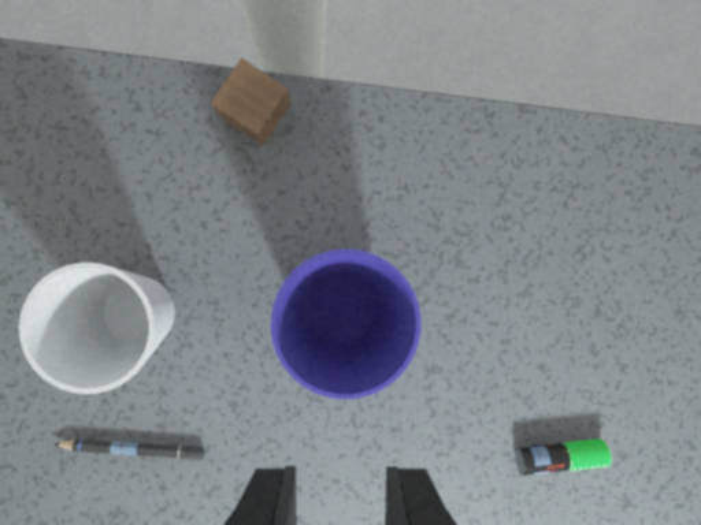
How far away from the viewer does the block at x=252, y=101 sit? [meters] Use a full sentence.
The block at x=252, y=101 is at a depth of 0.370 m.
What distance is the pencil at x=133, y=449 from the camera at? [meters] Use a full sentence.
The photo places the pencil at x=133, y=449 at a depth of 0.398 m.
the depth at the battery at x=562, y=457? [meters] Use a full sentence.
The depth of the battery at x=562, y=457 is 0.409 m.
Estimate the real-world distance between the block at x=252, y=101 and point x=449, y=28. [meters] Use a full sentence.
Between the block at x=252, y=101 and point x=449, y=28, the distance is 1.071 m.
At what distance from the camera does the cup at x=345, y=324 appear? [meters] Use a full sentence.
The distance from the camera to the cup at x=345, y=324 comes out to 0.412 m.
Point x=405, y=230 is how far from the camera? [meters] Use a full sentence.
From the viewpoint of this photo, point x=405, y=230 is 0.418 m away.
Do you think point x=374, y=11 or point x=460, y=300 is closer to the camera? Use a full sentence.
Of point x=374, y=11 and point x=460, y=300, the one in front from the camera's view is point x=460, y=300.
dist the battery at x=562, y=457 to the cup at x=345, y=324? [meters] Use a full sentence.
The 3D distance between the battery at x=562, y=457 and the cup at x=345, y=324 comes to 0.199 m.
